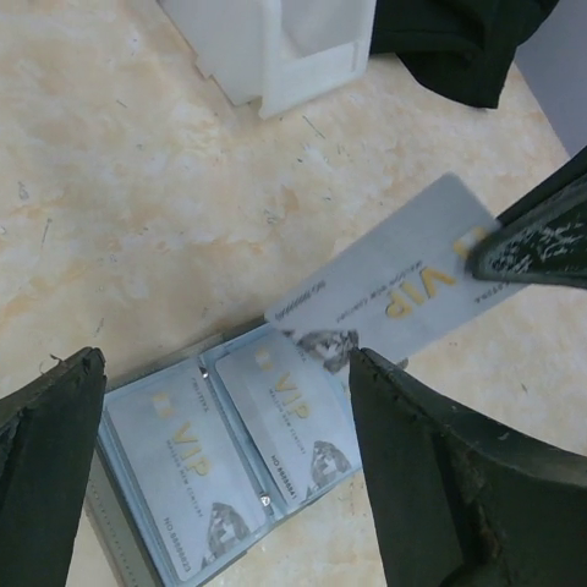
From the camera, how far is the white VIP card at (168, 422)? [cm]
Estimated at 25.5 centimetres.
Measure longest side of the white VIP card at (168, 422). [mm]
I'd guess 88 millimetres.
